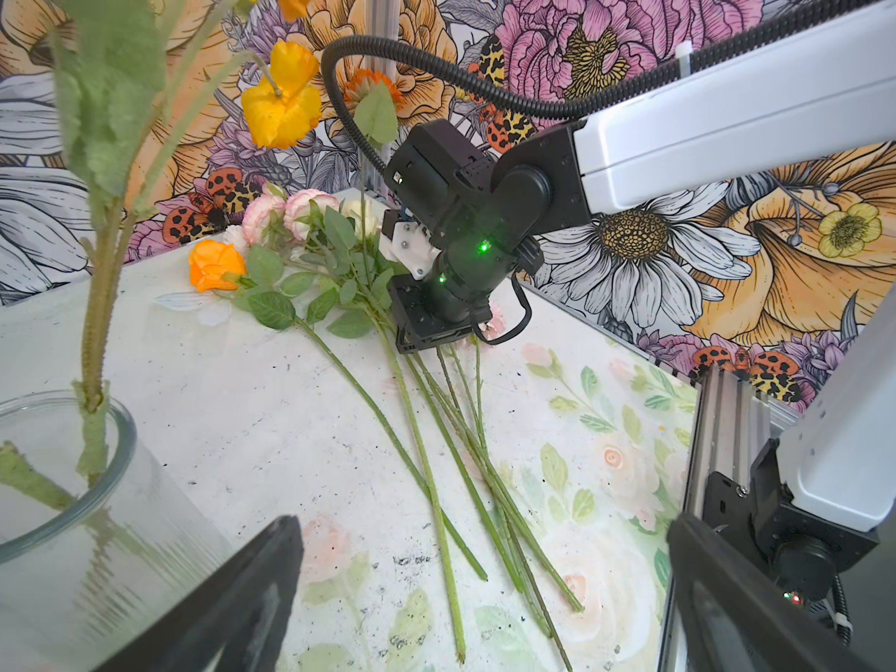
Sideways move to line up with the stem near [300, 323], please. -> Left by 9.1 inches.
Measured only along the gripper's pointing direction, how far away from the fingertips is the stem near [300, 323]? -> 13.9 inches.
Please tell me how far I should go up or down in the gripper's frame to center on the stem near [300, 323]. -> Down by 4.7 inches.
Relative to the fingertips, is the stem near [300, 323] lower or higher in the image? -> Higher.
